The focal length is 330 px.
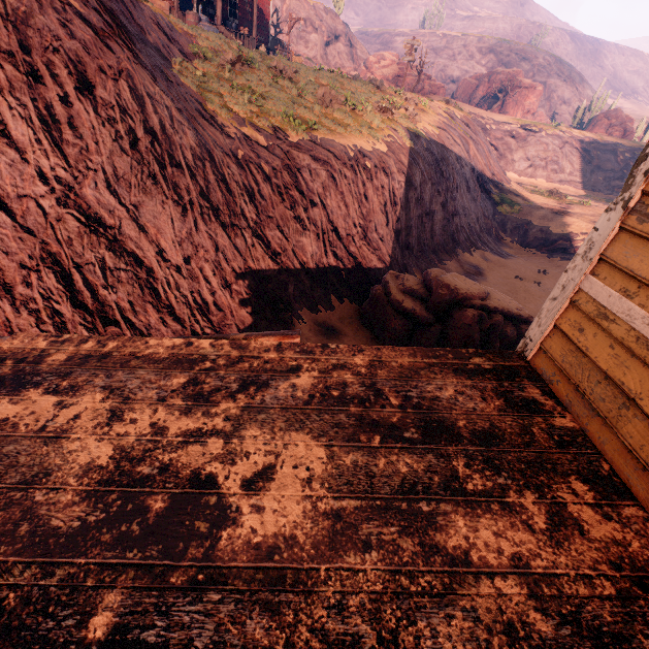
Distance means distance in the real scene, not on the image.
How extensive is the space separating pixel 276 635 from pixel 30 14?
10301 mm

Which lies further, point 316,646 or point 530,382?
point 530,382

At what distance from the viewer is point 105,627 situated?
130 centimetres

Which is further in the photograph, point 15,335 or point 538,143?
point 538,143

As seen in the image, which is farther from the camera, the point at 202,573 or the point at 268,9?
the point at 268,9

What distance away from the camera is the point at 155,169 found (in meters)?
7.65

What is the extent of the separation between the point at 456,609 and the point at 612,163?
51015mm

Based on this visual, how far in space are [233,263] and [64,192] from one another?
3.78 m

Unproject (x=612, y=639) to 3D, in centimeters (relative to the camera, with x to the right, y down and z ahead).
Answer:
(117, 129, 136)

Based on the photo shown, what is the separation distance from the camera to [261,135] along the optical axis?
10566 mm

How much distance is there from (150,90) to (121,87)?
67 centimetres

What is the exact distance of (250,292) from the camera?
9.20 meters

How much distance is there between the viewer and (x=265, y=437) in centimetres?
206

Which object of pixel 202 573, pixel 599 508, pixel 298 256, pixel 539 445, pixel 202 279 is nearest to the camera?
pixel 202 573

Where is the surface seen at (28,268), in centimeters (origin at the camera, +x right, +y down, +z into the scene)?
(-569, -107, 630)

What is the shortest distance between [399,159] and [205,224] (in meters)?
9.40

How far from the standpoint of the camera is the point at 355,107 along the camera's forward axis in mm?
14860

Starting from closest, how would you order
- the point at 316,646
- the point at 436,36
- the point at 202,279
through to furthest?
the point at 316,646, the point at 202,279, the point at 436,36

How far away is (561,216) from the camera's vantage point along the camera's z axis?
2190 cm

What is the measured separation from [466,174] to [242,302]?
1755 cm

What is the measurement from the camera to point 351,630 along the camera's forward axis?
1.33 m

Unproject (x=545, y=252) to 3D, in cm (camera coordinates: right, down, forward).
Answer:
(1344, -439, 2025)

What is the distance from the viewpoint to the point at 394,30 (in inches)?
2692
